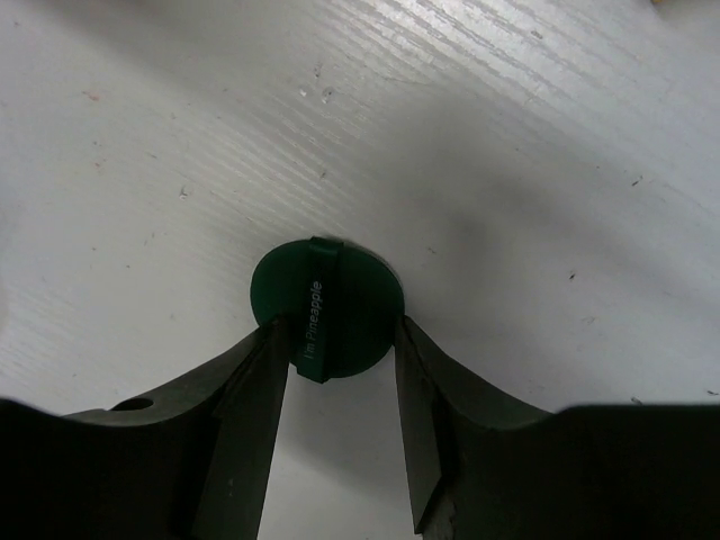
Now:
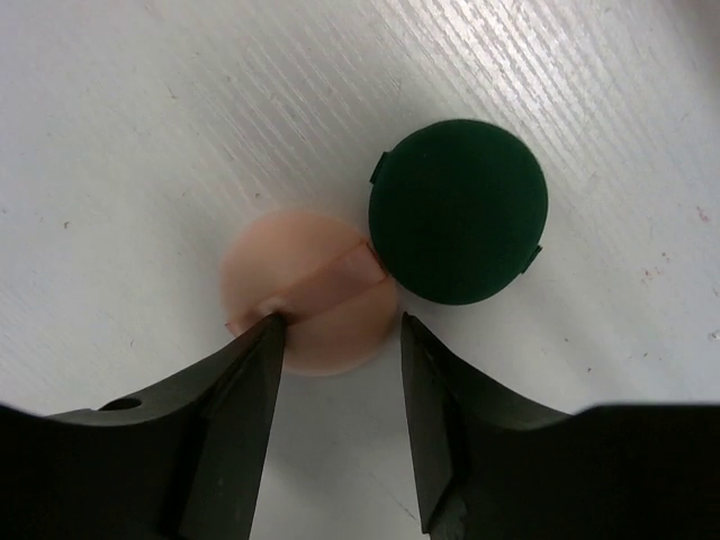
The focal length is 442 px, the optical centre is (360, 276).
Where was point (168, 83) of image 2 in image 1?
out of view
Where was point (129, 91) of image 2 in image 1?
out of view
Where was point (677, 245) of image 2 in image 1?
[91, 130]
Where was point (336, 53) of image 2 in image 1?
out of view
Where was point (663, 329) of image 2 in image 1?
[141, 206]
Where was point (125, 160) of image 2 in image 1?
out of view
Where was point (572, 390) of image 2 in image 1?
[129, 291]
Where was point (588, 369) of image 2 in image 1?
[124, 267]
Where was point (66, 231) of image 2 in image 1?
out of view
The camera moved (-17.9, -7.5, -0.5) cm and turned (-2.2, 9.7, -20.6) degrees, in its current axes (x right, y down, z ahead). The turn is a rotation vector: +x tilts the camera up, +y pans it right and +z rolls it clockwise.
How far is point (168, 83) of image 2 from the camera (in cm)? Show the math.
Same point in image 1: out of view, so can't triangulate
Depth by eye ~ 13.1 cm
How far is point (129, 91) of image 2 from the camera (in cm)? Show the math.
Same point in image 1: out of view, so can't triangulate
Depth by eye ~ 13.3 cm
